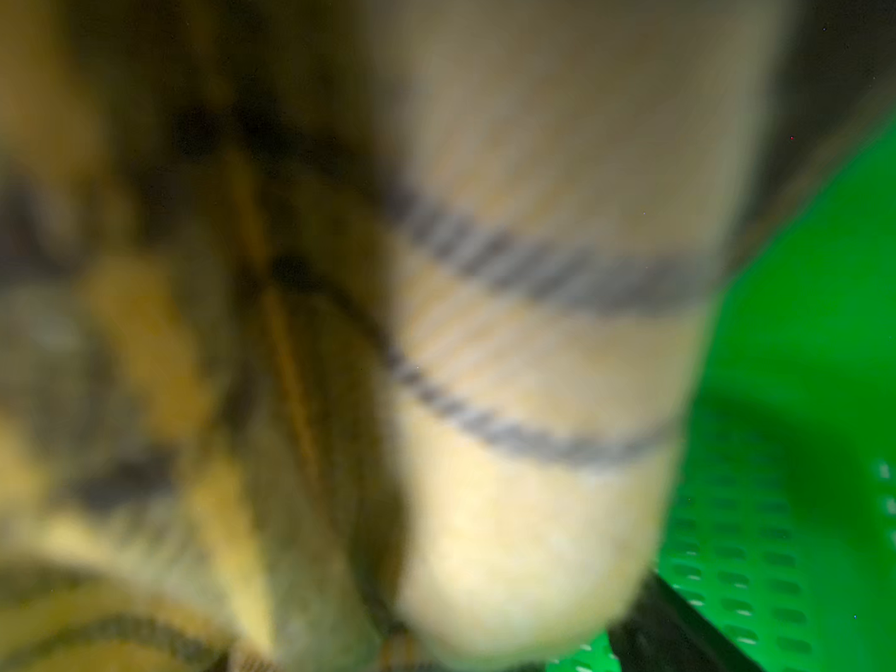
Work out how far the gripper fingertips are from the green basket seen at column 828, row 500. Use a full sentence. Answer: The gap from the gripper tips to the green basket is around 0.126 meters.
